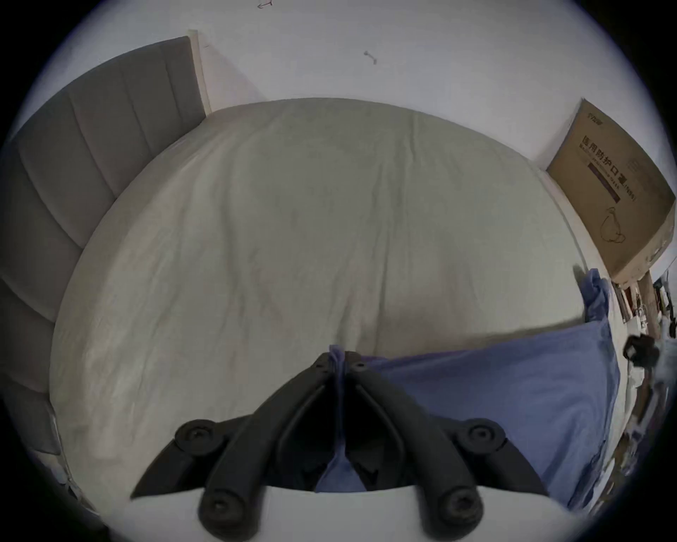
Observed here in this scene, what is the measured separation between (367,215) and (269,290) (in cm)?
12.7

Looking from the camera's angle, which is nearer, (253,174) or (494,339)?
(494,339)

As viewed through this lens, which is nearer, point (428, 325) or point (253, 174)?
point (428, 325)

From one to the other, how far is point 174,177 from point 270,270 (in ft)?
0.98

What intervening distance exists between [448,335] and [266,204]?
22.8 centimetres

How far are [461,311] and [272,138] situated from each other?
0.40 meters

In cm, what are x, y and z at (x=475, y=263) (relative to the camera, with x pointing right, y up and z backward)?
(15.0, 0.9, -18.8)

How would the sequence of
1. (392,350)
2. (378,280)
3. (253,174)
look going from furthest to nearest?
(253,174), (378,280), (392,350)

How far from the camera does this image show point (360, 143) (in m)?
0.30

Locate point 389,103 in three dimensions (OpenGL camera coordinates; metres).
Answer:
(0.169, 0.570, -0.507)

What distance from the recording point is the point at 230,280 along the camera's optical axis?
163 millimetres

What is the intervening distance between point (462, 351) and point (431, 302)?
52 millimetres

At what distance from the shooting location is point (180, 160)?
0.944 ft

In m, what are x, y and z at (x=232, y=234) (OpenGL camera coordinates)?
(-0.111, 0.039, -0.188)

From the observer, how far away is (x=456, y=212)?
22.7 cm

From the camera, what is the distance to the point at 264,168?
9.88 inches

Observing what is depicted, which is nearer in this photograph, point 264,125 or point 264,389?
point 264,389

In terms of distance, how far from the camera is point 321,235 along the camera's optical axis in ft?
0.63

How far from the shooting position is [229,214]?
0.20m

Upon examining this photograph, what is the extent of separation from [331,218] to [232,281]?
0.12 metres

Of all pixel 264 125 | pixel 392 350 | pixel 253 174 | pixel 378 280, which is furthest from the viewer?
pixel 264 125

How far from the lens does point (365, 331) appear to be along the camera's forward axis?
0.15 m

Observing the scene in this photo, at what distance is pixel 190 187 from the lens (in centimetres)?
23.3
